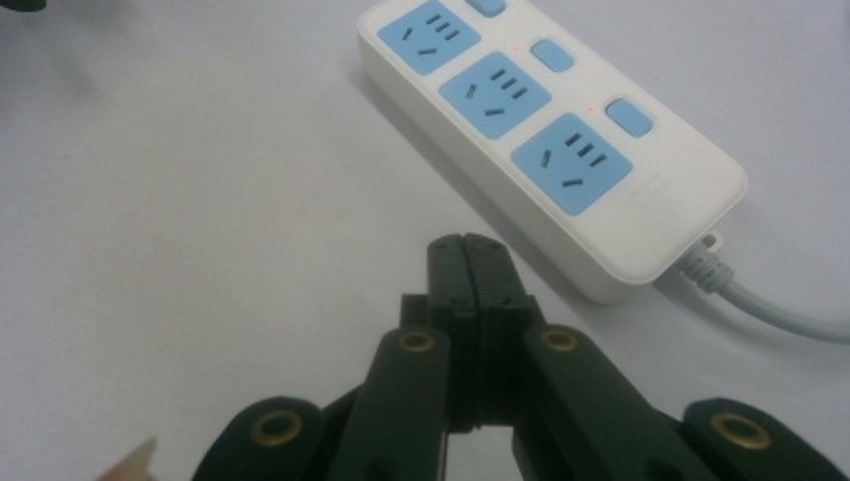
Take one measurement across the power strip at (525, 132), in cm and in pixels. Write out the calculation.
Actual size ≈ 7.4 cm
Edges: (476, 182), (601, 58)
Size in the image = sqrt((601 - 476)^2 + (182 - 58)^2) = 176 px
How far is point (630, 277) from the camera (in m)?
0.146
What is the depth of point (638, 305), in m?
0.171
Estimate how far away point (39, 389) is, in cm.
16.3
